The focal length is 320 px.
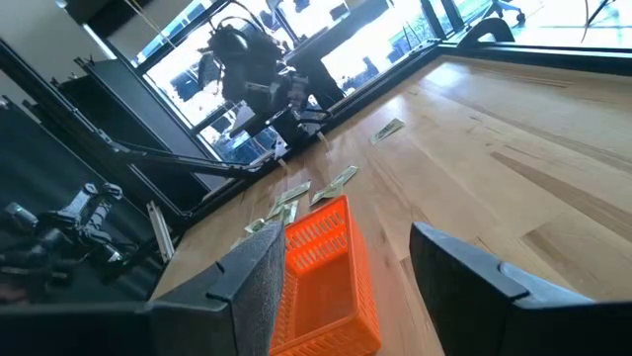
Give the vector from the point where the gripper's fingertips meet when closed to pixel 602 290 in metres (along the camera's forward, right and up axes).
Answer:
(0.076, 0.154, -0.046)

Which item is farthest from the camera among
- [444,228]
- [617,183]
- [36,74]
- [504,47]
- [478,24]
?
[36,74]

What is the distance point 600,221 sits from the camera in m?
0.217

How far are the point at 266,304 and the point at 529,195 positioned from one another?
10.49 inches

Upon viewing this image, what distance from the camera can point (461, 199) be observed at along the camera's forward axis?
31.2cm

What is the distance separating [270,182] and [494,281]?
2.096 ft

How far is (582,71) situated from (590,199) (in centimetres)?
20.4

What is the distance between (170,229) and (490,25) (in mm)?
775

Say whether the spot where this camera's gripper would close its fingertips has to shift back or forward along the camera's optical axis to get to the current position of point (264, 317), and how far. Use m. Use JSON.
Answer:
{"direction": "back", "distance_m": 0.029}

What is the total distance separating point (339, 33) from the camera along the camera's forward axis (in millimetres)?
1077

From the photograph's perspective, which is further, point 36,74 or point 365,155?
point 36,74

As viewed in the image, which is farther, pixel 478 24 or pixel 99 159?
pixel 99 159

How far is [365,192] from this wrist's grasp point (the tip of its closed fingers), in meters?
0.324

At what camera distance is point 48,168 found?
1.962 metres

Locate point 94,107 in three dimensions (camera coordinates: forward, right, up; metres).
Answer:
(2.318, -1.646, 0.525)

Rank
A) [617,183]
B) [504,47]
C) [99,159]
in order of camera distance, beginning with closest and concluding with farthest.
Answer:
[617,183] < [504,47] < [99,159]

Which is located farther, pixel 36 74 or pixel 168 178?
pixel 168 178

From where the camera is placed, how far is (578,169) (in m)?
0.259

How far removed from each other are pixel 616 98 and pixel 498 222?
0.169 meters

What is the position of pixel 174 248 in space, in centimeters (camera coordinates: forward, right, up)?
(71.8, -32.7, -15.5)

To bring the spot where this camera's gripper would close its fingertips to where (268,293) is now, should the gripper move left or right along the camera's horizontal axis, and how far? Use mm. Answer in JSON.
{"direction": "left", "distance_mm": 24}

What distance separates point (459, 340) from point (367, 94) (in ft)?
2.197

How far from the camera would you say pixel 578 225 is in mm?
223

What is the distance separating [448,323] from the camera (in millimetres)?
81

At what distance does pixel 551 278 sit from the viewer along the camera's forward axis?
206mm

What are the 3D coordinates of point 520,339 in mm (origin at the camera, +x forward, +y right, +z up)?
(56, 35, -28)

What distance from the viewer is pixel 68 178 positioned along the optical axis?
2037 millimetres
